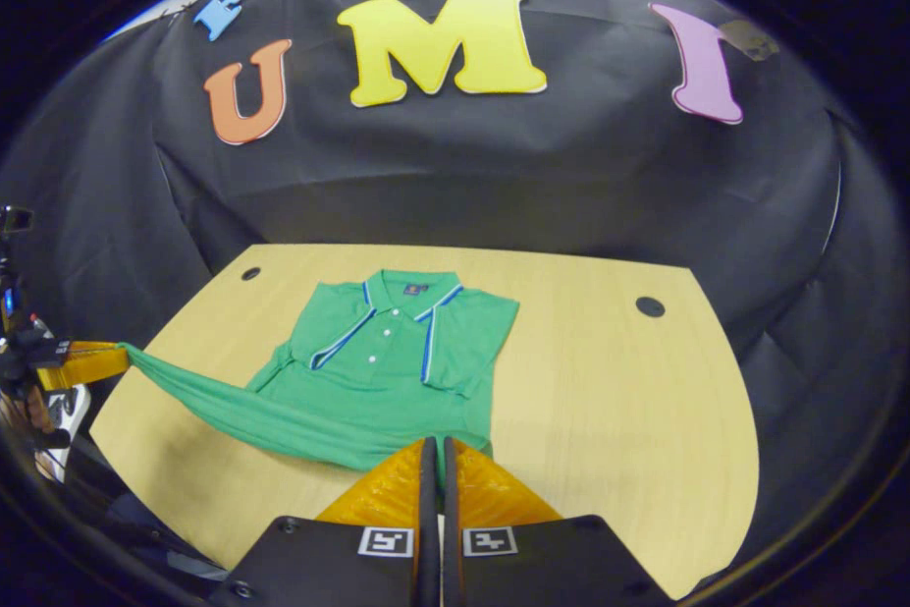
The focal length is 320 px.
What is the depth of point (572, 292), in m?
0.512
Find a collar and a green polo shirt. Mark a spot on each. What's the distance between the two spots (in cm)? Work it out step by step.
Collar: at (441, 280), depth ≈ 56.9 cm
Green polo shirt: at (376, 380), depth ≈ 40.8 cm
Gap in the image plane ≈ 18.9 cm
Depth gap = 56.9 - 40.8 = 16.1 cm
Total distance = sqrt(gap in the image plane^2 + depth gap^2) = sqrt(18.9^2 + 16.1^2) = 24.8 cm
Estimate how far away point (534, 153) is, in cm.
45.9
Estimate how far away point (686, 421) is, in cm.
27.9
